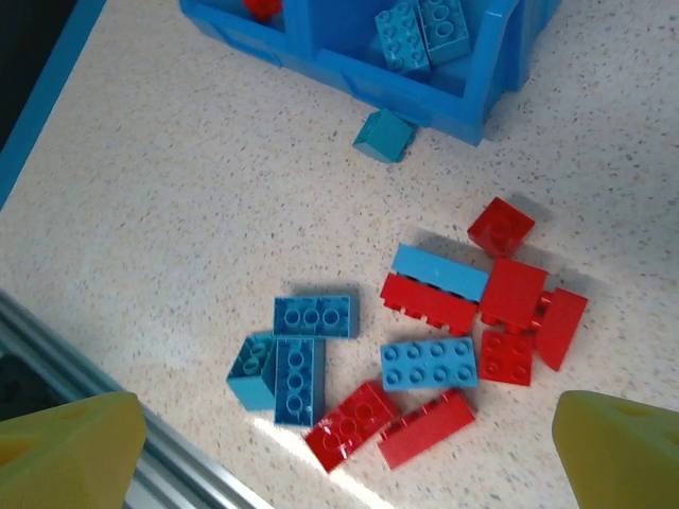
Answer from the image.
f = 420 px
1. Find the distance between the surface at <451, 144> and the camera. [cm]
32.7 centimetres from the camera.
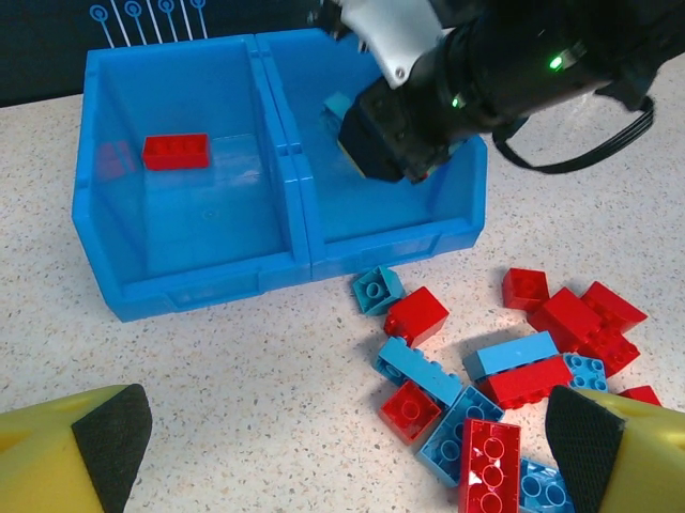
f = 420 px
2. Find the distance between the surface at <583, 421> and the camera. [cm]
7.9 centimetres from the camera.
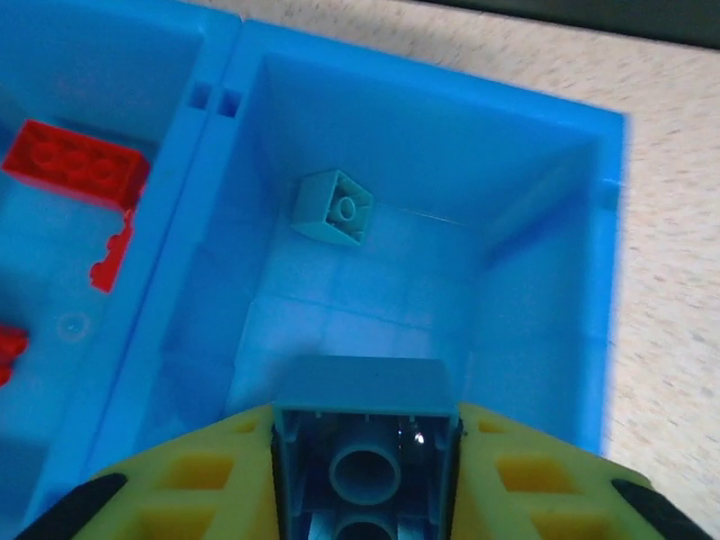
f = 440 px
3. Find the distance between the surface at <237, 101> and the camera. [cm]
15.8 centimetres from the camera.
